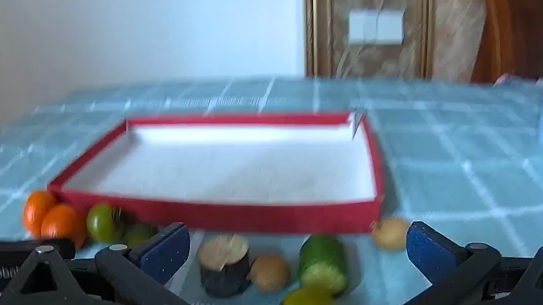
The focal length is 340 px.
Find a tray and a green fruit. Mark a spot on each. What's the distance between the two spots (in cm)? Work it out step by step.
Tray: at (268, 173), depth ≈ 31.8 cm
Green fruit: at (323, 261), depth ≈ 18.6 cm
Difference across the image ≈ 5.9 cm
Depth difference = 31.8 - 18.6 = 13.2 cm
Total distance = sqrt(difference across the image^2 + depth difference^2) = sqrt(5.9^2 + 13.2^2) = 14.5 cm
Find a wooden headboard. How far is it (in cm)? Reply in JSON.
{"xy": [518, 41], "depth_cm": 93.3}
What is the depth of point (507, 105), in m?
0.523
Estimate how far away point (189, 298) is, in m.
0.187
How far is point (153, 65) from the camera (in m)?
0.891
